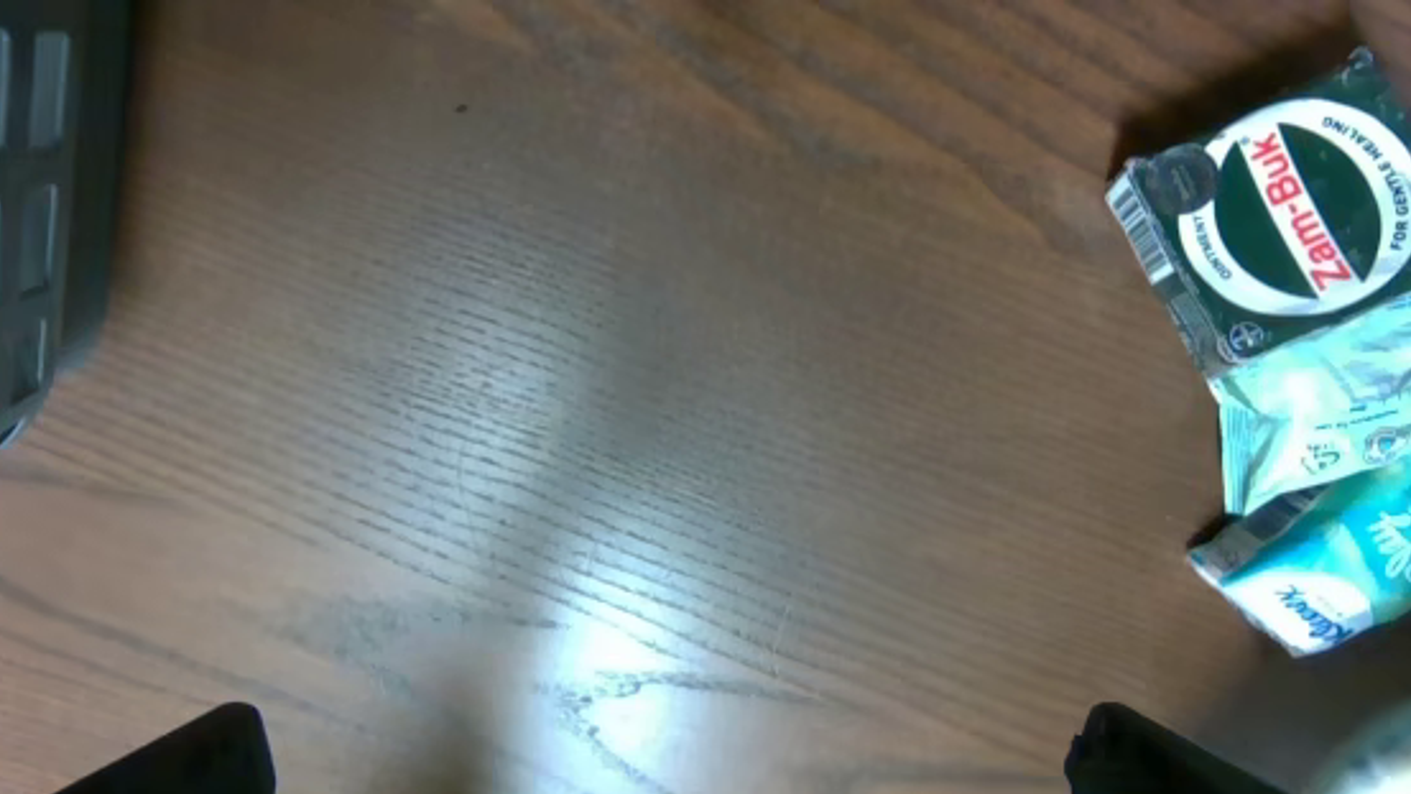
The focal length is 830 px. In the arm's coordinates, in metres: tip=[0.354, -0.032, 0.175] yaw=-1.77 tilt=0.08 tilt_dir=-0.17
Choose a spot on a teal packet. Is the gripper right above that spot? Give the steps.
Teal packet: at (1351, 547)
Spot straight below the gripper: (660, 358)
Offset right in the picture ≈ 0.214 m
Offset up in the picture ≈ -0.048 m
Picture right, in the arm's axes = (cos(yaw), sin(yaw)) = (cos(-1.77), sin(-1.77)) = (-0.198, -0.980)
Picture up, in the arm's axes = (-sin(yaw), cos(yaw)) = (0.980, -0.198)
Move = offset right * picture right + offset up * picture up = 0.214 * (-0.198, -0.980) + (-0.048) * (0.980, -0.198) = (-0.089, -0.200) m
Target = tip + move = (0.354, -0.032) + (-0.089, -0.200) = (0.265, -0.232) m
Length of the move = sqrt((-0.089)^2 + (-0.200)^2) = 0.219 m
Lined up (within 0.02 m)? 0.219 >= 0.02, so no
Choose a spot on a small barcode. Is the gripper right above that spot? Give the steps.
Small barcode: at (1123, 195)
Spot straight below the gripper: (660, 358)
Offset right in the picture ≈ 0.129 m
Offset up in the picture ≈ 0.054 m
Picture right, in the arm's axes = (cos(yaw), sin(yaw)) = (cos(-1.77), sin(-1.77)) = (-0.198, -0.980)
Picture up, in the arm's axes = (-sin(yaw), cos(yaw)) = (0.980, -0.198)
Move = offset right * picture right + offset up * picture up = 0.129 * (-0.198, -0.980) + 0.054 * (0.980, -0.198) = (0.027, -0.137) m
Target = tip + move = (0.354, -0.032) + (0.027, -0.137) = (0.381, -0.169) m
Length of the move = sqrt(0.027^2 + (-0.137)^2) = 0.140 m
Lined up (within 0.02 m)? 0.140 >= 0.02, so no
